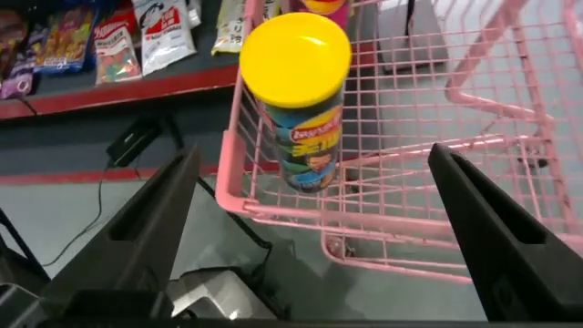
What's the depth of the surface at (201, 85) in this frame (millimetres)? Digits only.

650

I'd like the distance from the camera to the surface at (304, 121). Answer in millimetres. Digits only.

191

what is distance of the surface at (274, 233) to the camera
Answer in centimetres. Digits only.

99.1

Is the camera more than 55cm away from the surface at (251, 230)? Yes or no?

yes

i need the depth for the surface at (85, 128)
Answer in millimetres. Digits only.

1254

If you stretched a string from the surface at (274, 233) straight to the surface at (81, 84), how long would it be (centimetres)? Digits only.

67.7

